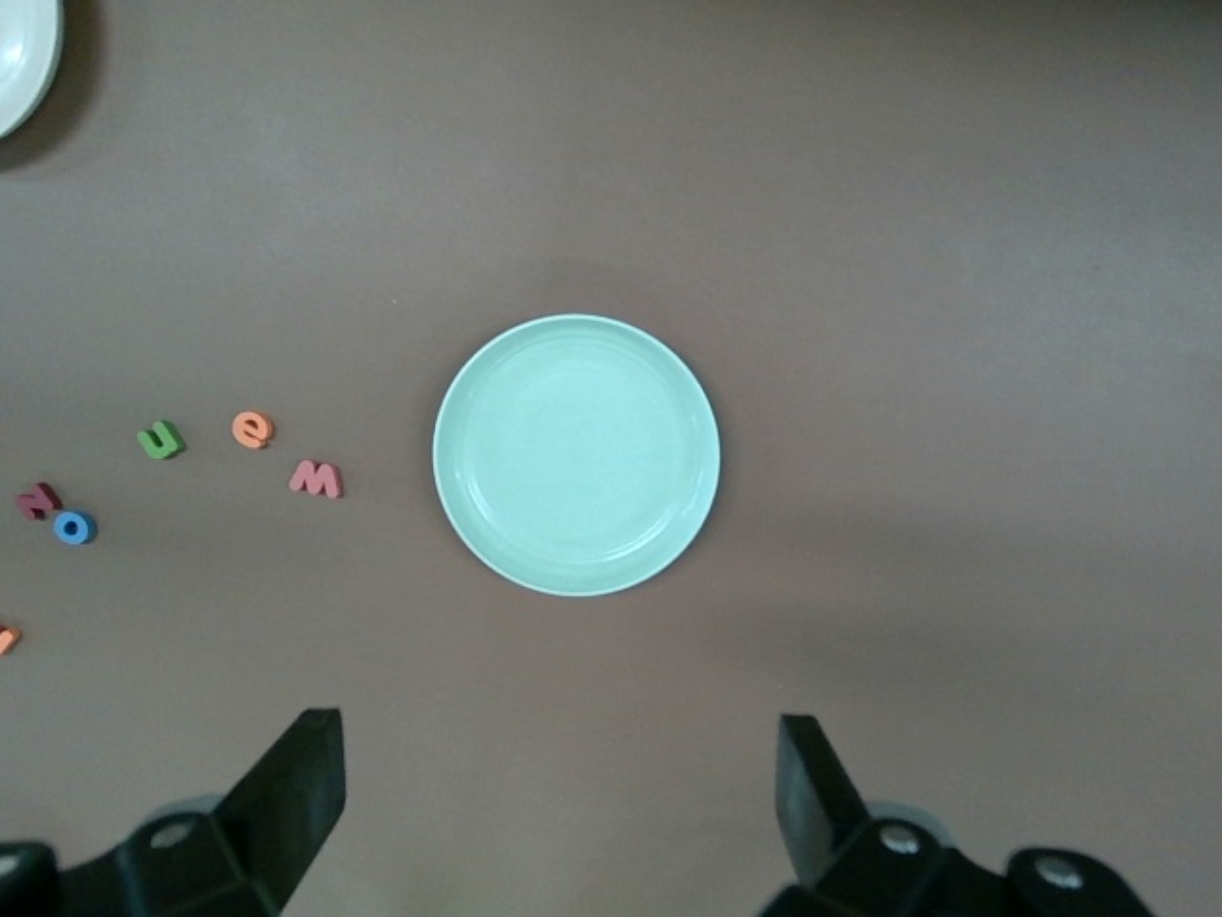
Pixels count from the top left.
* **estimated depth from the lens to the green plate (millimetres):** 533
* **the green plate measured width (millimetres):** 201
